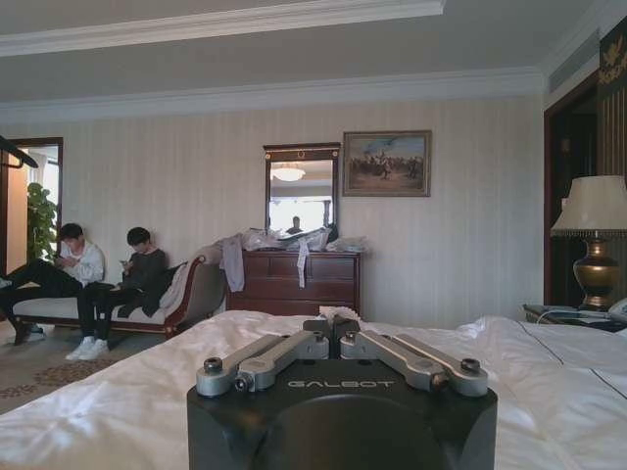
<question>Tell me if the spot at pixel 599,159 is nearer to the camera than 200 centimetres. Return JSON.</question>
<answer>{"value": false}</answer>
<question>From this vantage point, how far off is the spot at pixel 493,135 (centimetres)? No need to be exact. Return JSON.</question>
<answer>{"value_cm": 342}</answer>
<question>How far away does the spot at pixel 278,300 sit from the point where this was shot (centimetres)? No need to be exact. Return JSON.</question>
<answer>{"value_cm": 326}</answer>
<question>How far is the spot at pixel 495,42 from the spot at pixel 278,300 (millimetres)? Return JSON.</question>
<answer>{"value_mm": 2675}</answer>
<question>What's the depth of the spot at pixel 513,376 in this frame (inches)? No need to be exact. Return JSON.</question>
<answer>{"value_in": 37}</answer>
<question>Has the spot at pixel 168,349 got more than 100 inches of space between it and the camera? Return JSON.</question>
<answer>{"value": false}</answer>
